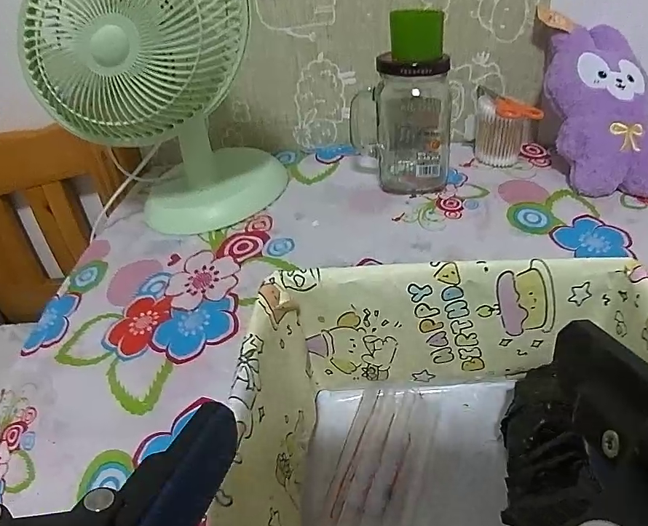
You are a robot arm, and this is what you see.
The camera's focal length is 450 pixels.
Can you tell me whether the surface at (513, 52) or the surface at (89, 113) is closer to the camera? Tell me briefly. The surface at (89, 113), by the look of it.
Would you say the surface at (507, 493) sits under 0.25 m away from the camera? Yep
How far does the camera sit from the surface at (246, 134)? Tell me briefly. Looks like 0.592 m.
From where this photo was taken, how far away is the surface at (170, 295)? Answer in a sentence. Its depth is about 0.384 m.
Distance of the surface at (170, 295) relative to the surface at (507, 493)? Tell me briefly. Straight line: 0.312 m.
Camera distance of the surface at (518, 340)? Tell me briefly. Approximately 0.226 m.
